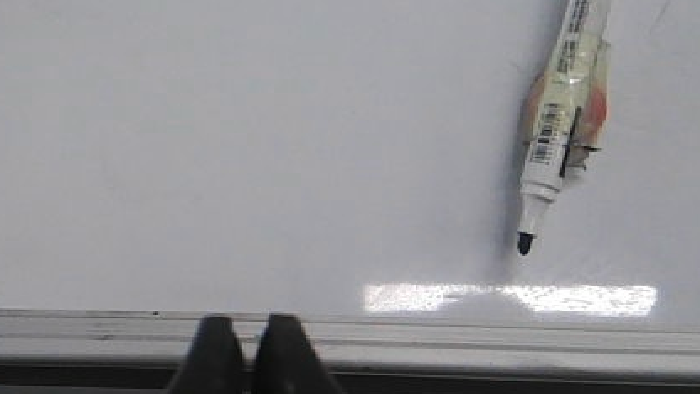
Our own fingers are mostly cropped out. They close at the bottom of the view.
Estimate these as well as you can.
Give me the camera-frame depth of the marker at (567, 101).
~30.9 cm
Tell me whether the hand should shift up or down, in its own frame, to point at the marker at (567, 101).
down
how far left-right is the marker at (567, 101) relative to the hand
12.2 cm to the right
